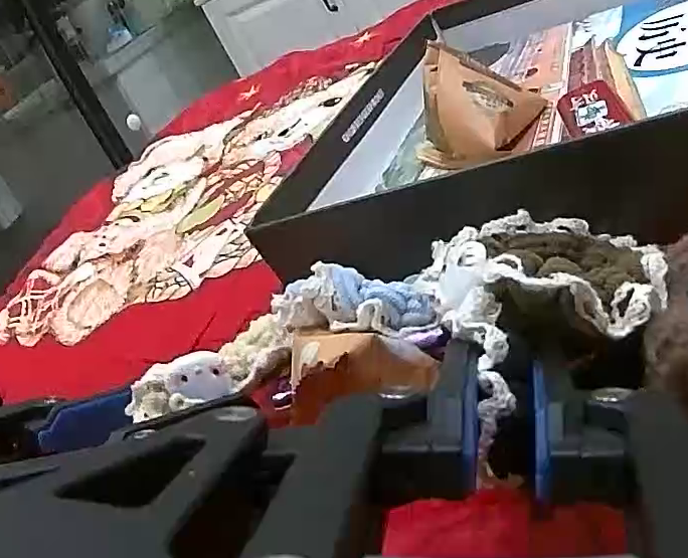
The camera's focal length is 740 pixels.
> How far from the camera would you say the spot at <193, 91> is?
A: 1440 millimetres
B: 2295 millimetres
B
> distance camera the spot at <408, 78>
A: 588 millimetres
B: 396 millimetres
B
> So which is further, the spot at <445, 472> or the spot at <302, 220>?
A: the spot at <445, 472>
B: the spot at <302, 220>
B
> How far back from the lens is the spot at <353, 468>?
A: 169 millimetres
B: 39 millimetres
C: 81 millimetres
C
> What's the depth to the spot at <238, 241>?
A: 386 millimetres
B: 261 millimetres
A
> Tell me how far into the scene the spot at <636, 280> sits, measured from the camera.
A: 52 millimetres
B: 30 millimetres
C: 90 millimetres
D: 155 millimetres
D
